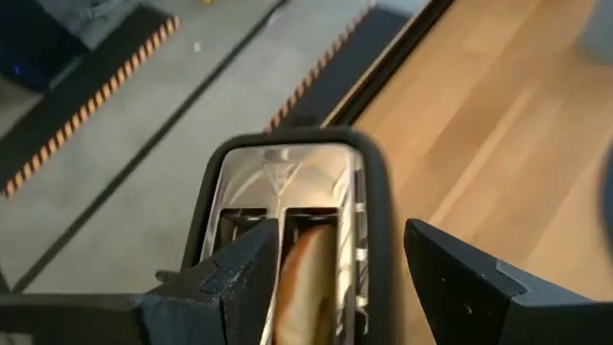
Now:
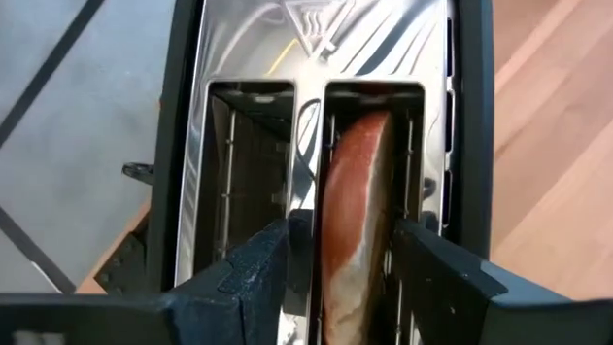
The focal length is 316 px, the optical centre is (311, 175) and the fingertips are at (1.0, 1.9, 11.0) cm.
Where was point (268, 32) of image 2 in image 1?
[255, 181]
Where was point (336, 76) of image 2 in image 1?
[291, 204]
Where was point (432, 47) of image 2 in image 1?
[344, 185]
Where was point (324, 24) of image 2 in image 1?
[286, 176]
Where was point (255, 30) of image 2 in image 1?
[249, 180]
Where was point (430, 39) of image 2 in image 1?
[344, 182]
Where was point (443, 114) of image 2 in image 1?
[353, 225]
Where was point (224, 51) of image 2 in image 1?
[231, 192]
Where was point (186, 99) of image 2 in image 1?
[206, 218]
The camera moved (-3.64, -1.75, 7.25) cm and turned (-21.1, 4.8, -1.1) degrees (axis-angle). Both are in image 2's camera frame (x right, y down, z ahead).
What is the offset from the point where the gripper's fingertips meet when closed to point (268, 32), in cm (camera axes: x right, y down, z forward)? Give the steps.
Match in image 1: (255, 181)
Lens distortion: small
Corrected for the turn = (255, 181) rotated by (21.1, -4.8, 1.1) degrees = (223, 57)
Disparity in x = 223 - 268 = -45 px
Pixels from centre = 223 - 311 = -88 px
Depth = (focal length × move right - pixels from centre × move ahead) / disparity = (316 × (-3.64) - (-88) × 7.25) / (-45) = (-1150.24 - (-638)) / (-45) = -512.24 / (-45) = 11.4 cm
Right of the camera = (x - centre x) × depth / focal length = (268 - 311) × 11.4 / 316 = -1.6 cm
Down from the camera = (y - centre y) × depth / focal length = (32 - 175) × 11.4 / 316 = -5.2 cm
Offset = (right, down, depth) - fingertips = (-1.6, -5.2, 11.4) - (1.0, 1.9, 11.0) = (-2.6, -7.1, 0.4) cm
Between the fingers? no
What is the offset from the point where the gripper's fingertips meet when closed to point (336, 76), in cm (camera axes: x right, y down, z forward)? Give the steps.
Match in image 1: (291, 204)
Lens distortion: small
Corrected for the turn = (291, 204) rotated by (21.1, -4.8, 1.1) degrees = (263, 84)
Disparity in x = 263 - 336 = -73 px
Pixels from centre = 263 - 311 = -48 px
Depth = (focal length × move right - pixels from centre × move ahead) / disparity = (316 × (-3.64) - (-48) × 7.25) / (-73) = (-1150.24 - (-348)) / (-73) = -802.24 / (-73) = 11.0 cm
Right of the camera = (x - centre x) × depth / focal length = (336 - 311) × 11.0 / 316 = 0.9 cm
Down from the camera = (y - centre y) × depth / focal length = (76 - 175) × 11.0 / 316 = -3.4 cm
Offset = (right, down, depth) - fingertips = (0.9, -3.4, 11.0) - (1.0, 1.9, 11.0) = (-0.1, -5.3, 0.0) cm
Between the fingers? no
